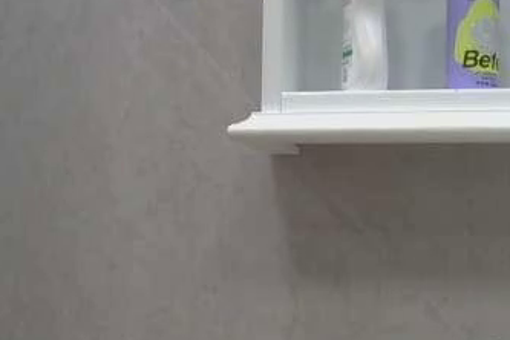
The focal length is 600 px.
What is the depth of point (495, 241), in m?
0.56
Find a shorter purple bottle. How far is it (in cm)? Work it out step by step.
Location: (472, 8)
Edge pixels: (447, 19), (498, 19)
Size in pixels = 498 - 447 = 51 px
Physical size: about 4.1 cm
Distance from the camera = focal length * physical size / size in pixels = 600 * 4.1 / 51 = 48.2 cm
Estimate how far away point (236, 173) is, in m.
0.61
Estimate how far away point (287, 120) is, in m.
0.48
